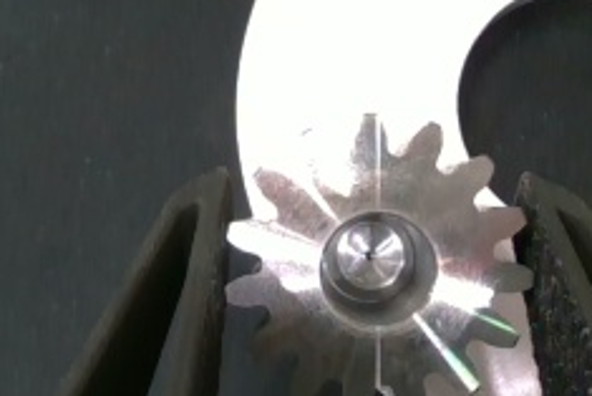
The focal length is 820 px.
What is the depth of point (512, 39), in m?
0.166
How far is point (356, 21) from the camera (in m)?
0.158
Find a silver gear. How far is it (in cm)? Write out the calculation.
Pixel: (384, 273)
Endpoints: (254, 339), (506, 206)
Apparent size = √((506 - 254)² + (339 - 206)²) = 285 px
True size ≈ 3.9 cm
Depth = focal length × true size / apparent size = 820 × 3.9 / 285 = 11.2 cm
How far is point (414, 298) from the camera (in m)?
0.110
